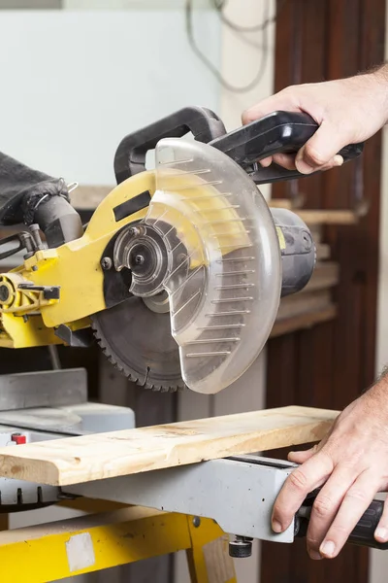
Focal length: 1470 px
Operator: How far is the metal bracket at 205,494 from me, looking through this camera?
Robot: The metal bracket at 205,494 lies at roughly 146cm from the camera.
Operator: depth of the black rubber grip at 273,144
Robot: From where the picture was taken, the black rubber grip at 273,144 is about 148cm away.
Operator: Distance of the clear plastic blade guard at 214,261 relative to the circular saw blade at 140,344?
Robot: The direct distance between the circular saw blade at 140,344 and the clear plastic blade guard at 214,261 works out to 15cm.
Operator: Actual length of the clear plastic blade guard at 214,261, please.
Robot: The real-world length of the clear plastic blade guard at 214,261 comes to approximately 24cm.
